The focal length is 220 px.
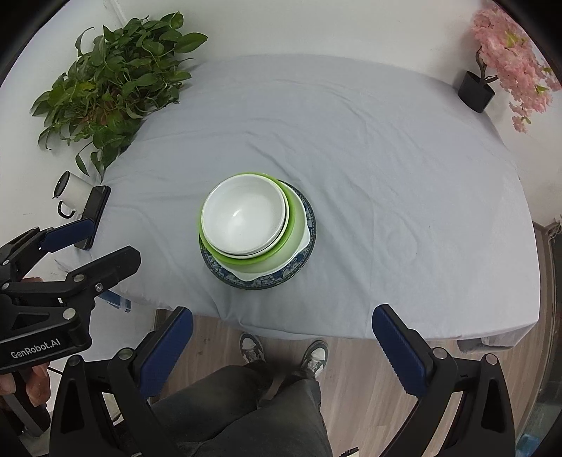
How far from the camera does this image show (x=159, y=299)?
0.760 ft

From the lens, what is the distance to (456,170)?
0.733ft

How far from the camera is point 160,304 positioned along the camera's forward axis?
9.07 inches

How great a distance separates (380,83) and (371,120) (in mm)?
136

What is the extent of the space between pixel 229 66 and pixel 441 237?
0.54m

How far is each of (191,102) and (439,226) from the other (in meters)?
0.47

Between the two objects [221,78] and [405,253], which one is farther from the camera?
[221,78]

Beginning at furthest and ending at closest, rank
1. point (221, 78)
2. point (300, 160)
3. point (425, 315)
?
point (221, 78)
point (300, 160)
point (425, 315)

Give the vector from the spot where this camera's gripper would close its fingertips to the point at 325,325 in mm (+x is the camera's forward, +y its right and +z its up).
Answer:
(69, 44, -45)

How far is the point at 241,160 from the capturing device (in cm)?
27.0

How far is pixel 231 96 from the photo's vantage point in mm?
326

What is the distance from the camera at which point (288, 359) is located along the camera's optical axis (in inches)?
25.72

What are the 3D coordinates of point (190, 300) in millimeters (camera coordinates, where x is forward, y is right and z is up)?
(226, -103, -66)

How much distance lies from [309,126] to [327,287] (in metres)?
0.22

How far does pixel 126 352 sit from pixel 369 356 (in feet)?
2.55

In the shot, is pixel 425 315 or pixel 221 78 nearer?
pixel 425 315

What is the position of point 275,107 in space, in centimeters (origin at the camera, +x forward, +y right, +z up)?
(29.6, -0.7, 21.5)

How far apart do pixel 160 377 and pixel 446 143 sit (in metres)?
0.41

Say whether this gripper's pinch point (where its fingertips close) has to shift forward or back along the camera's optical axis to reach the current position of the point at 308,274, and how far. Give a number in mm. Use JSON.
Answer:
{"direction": "forward", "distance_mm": 86}

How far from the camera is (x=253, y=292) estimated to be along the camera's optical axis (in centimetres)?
21.8

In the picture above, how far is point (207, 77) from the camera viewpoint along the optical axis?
1.230 feet

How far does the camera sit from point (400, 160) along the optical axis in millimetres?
238

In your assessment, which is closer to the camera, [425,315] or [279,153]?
[425,315]

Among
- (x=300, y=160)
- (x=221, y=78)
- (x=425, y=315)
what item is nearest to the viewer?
(x=425, y=315)

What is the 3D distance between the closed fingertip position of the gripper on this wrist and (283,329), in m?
0.09

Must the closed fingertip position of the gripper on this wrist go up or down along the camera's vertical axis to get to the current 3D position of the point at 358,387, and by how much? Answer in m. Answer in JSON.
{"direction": "down", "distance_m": 0.485}

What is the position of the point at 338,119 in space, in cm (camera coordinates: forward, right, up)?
(27.1, 8.5, 18.0)
